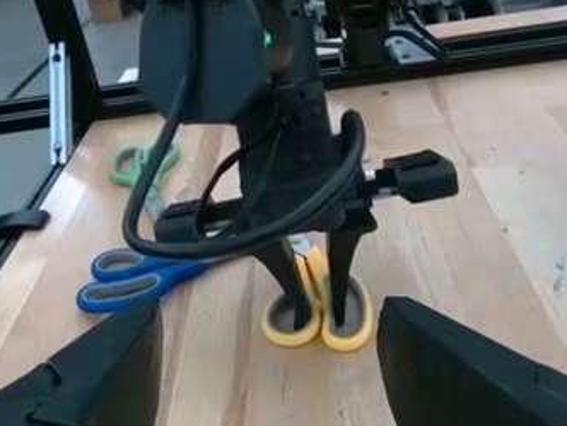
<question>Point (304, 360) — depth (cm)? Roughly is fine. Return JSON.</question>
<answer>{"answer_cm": 35}</answer>
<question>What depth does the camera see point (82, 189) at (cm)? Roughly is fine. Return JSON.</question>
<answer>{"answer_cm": 55}</answer>
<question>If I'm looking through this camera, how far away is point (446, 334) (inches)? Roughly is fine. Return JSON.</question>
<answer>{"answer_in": 4}</answer>
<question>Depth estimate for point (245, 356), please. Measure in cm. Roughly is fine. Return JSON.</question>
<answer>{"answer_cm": 35}</answer>
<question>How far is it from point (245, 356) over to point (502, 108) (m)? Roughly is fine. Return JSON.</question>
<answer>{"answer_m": 0.38}</answer>
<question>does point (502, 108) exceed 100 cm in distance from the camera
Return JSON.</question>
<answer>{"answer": false}</answer>
